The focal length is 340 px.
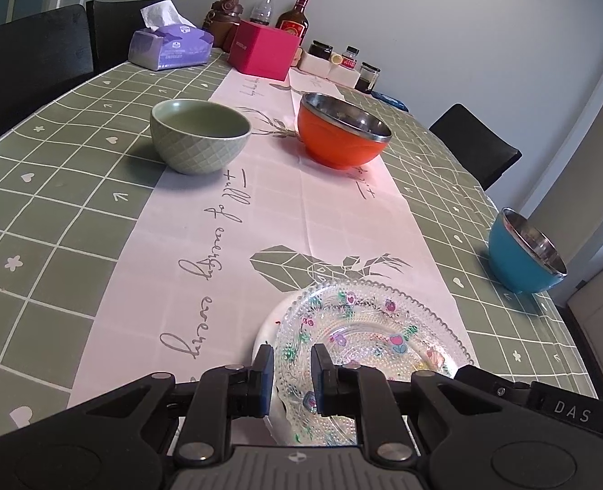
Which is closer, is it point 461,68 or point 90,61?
point 90,61

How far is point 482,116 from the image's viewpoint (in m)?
1.156

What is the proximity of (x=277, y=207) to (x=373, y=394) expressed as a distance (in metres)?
0.254

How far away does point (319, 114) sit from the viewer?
38.2 cm

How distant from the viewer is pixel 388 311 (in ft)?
0.738

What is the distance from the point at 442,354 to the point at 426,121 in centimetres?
117.5

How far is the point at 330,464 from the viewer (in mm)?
54

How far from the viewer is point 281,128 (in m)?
0.486

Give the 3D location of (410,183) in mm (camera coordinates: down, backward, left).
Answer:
(-100, -517, -174)

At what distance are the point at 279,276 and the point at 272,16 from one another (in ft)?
3.336

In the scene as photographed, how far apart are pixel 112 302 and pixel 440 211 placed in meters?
0.449

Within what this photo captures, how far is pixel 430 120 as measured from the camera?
1174 millimetres

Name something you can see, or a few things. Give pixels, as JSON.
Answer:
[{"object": "white plate", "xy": [265, 337]}, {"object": "glass plate", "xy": [367, 332]}, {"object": "green bowl", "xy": [200, 135]}]

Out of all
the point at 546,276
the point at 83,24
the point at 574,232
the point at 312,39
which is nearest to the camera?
the point at 546,276

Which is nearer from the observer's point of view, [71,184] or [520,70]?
[71,184]

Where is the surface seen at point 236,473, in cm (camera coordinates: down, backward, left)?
(4.1, -5.0, 1.2)

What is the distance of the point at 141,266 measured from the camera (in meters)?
0.210

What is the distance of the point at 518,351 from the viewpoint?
0.968ft
